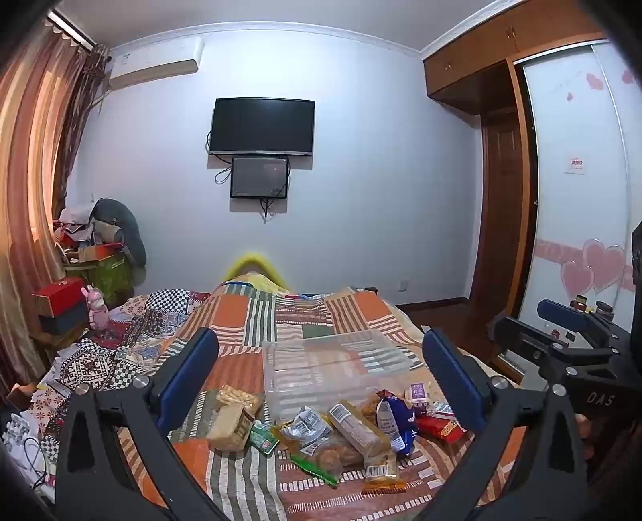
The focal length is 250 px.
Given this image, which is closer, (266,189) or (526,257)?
(526,257)

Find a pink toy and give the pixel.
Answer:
(96, 308)

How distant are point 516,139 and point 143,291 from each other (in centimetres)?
340.6

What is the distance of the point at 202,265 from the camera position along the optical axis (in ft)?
5.485

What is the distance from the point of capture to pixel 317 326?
31.81 inches

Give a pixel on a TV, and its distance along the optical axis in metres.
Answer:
(261,126), 1.492 metres

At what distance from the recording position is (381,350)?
1.836 feet

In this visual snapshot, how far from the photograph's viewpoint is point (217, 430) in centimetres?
26.4

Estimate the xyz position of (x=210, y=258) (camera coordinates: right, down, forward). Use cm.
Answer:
(-81.7, -0.4, 167.6)

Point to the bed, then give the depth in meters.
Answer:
(240, 316), 0.812 meters

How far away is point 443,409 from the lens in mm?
301

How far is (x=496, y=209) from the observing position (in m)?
1.838

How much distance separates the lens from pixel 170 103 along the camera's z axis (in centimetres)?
133.5

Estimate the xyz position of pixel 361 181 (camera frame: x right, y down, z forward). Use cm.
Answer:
(30.6, -59.4, 180.9)

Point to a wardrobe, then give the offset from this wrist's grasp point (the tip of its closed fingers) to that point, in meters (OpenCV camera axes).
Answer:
(501, 200), offset (1.649, -0.574, 1.648)

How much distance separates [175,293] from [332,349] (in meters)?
0.899

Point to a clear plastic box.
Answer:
(332, 360)

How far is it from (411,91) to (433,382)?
7.395 feet

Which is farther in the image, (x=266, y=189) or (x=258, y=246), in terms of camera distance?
(x=258, y=246)

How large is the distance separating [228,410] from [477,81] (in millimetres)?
2280

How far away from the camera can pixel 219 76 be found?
137.5 centimetres

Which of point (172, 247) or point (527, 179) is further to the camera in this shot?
point (172, 247)
